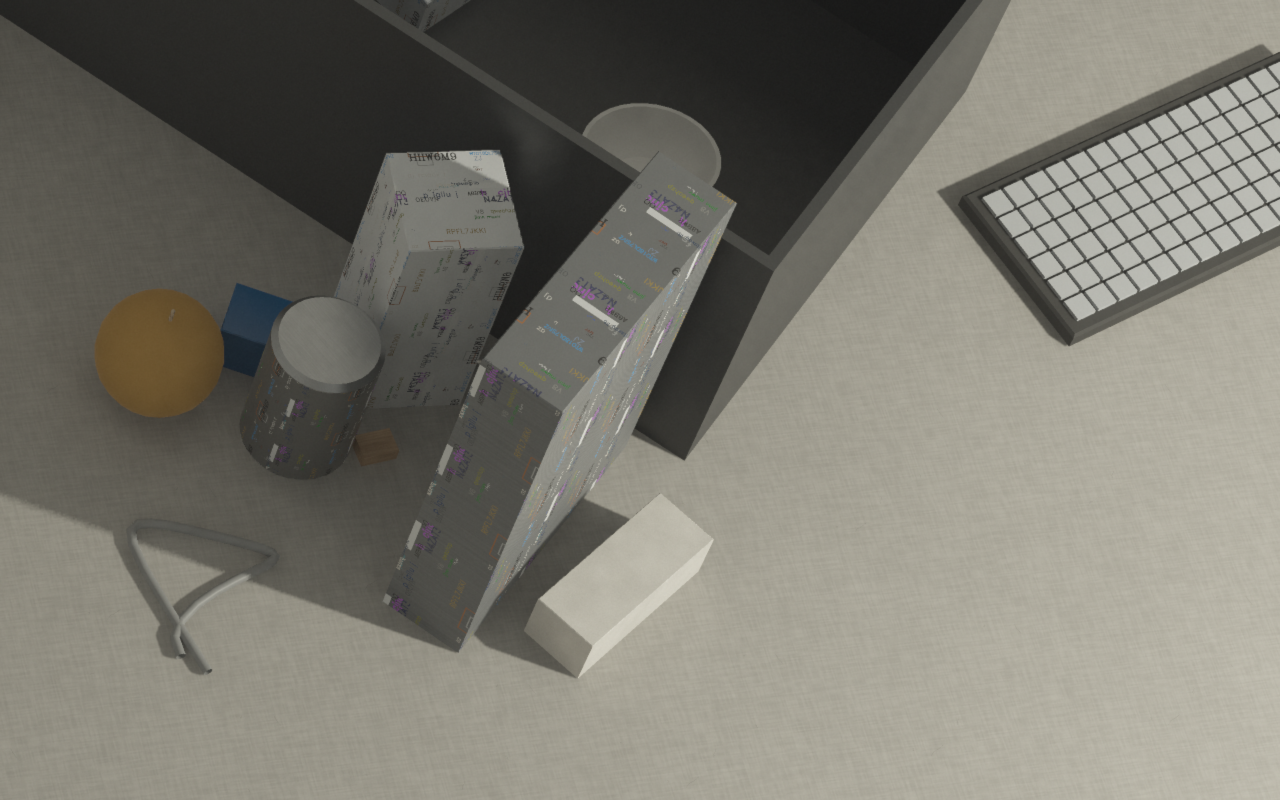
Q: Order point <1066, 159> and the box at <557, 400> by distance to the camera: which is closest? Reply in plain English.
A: The box at <557, 400>, by the look of it.
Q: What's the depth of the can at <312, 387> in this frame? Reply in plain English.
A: Looks like 12.0 feet.
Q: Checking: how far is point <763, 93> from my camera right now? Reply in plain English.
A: It's 13.2 feet away.
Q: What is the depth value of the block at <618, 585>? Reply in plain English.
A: Somewhere near 12.2 feet.
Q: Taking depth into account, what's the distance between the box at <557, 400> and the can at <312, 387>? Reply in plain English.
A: It's about 0.8 feet.
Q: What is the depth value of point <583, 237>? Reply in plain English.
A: Approximately 12.2 feet.
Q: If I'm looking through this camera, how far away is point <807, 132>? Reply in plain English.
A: It's 13.1 feet away.
